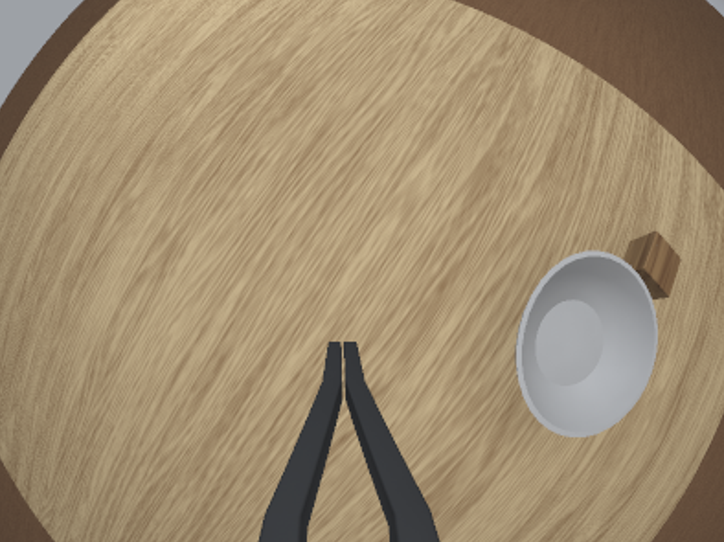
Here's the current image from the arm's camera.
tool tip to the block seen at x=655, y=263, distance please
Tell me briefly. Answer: The block seen at x=655, y=263 lies roughly 0.191m from the fingertips.
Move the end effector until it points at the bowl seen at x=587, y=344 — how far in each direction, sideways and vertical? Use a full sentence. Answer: Depth aside, aligning with the bowl seen at x=587, y=344 needs a move of 0.149m to the right and 0.022m down.
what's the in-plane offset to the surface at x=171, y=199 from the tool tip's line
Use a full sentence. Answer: In the wrist camera view, aligning the jaws with the surface at x=171, y=199 takes a move of 0.124m to the left and 0.034m up.
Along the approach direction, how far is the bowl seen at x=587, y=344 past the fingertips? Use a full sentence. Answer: The approach-axis offset between the TCP and the bowl seen at x=587, y=344 is 0.008m.
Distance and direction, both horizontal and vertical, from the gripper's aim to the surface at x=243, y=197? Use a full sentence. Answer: Lining the jaws up with the surface at x=243, y=197 requires a translation of 0.064m to the left and 0.036m up.
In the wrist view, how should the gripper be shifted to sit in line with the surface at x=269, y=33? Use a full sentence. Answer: To point right at the surface at x=269, y=33, I need to shift 0.062m to the left and 0.160m up.
